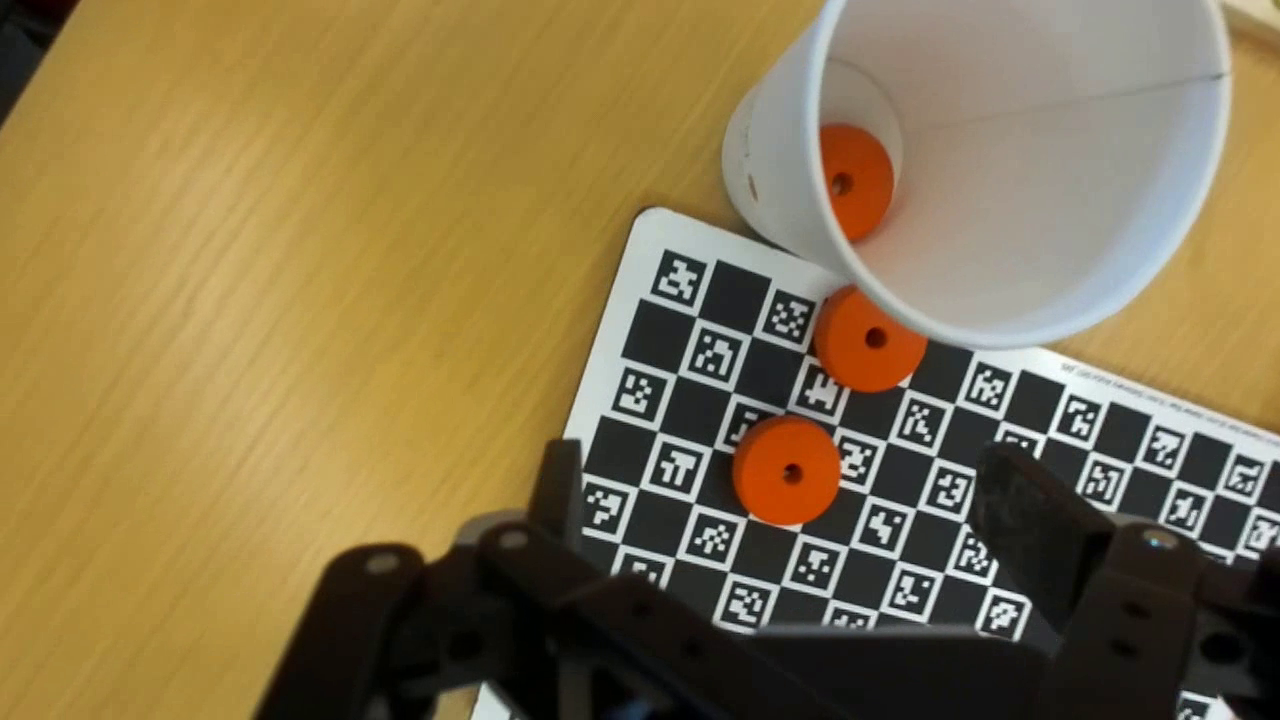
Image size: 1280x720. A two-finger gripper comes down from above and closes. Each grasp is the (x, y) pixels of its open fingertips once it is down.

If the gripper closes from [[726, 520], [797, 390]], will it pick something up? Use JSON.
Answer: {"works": false, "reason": "blocked"}

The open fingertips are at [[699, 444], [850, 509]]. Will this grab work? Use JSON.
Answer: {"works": true}

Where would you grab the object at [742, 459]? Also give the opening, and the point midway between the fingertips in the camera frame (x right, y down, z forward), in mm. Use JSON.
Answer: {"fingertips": [[694, 466], [863, 466]], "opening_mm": 60, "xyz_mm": [47, 35, 249]}

